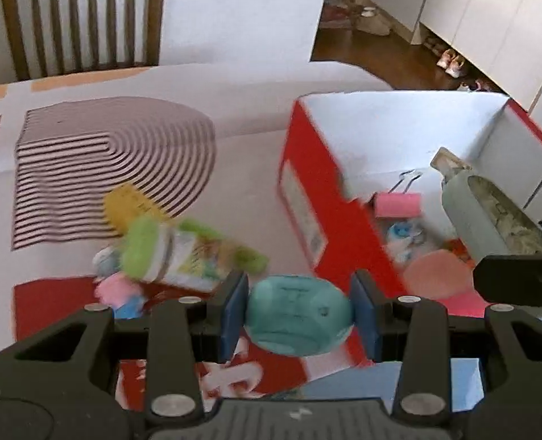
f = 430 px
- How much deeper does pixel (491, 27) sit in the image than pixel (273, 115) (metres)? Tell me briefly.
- Seen from the camera, pixel (491, 27) lies further off than pixel (273, 115) by about 1.36m.
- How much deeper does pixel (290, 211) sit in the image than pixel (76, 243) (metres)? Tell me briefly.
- Seen from the camera, pixel (290, 211) lies further off than pixel (76, 243) by about 0.06m.
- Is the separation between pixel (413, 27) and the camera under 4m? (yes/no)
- Yes
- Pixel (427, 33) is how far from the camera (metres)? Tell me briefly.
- In this image, the depth of pixel (427, 33) is roughly 2.44m.
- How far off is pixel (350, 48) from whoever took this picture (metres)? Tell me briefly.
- Pixel (350, 48) has a depth from the camera of 2.34m.
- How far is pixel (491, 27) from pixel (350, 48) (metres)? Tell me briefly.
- Measured point to point, pixel (491, 27) and pixel (350, 48) are 0.85m apart.
